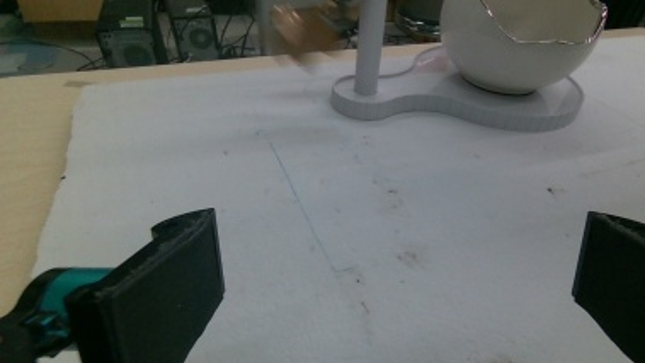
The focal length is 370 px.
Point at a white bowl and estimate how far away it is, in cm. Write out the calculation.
Pixel: (518, 41)
Opposite edges: (445, 46), (593, 46)
Apparent size = 593 - 445 = 148 px
Real size ≈ 11.9 cm
Depth = focal length · real size / apparent size = 370 · 11.9 / 148 = 29.8 cm
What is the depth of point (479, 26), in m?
0.296
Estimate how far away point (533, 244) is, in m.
0.224
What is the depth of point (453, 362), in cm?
16.6
